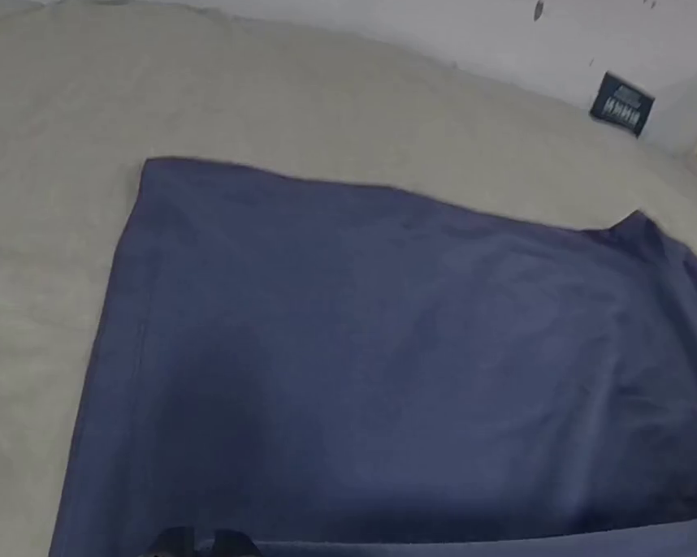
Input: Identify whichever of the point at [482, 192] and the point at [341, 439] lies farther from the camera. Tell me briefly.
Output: That's the point at [482, 192].
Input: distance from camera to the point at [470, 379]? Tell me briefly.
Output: Estimated at 24.2 centimetres.
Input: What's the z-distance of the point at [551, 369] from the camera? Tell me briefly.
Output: Somewhere near 27.0 centimetres.
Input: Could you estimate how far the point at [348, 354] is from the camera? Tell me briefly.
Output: About 22.7 centimetres from the camera.
